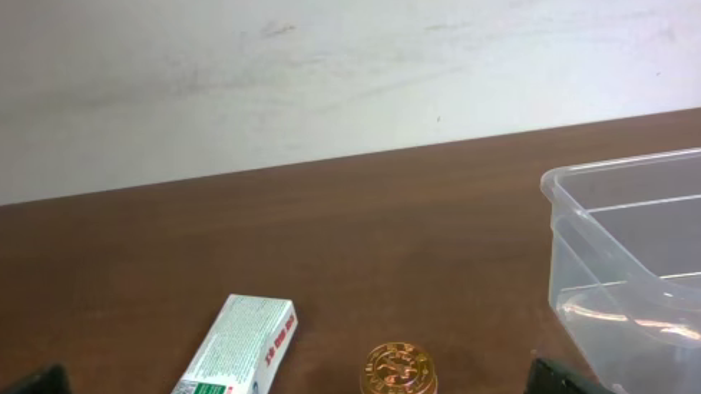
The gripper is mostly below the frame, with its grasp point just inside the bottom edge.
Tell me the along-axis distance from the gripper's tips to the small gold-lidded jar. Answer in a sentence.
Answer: Looking down the gripper's axis, the fingertips are behind the small gold-lidded jar by 111 millimeters.
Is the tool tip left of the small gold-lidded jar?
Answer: Yes
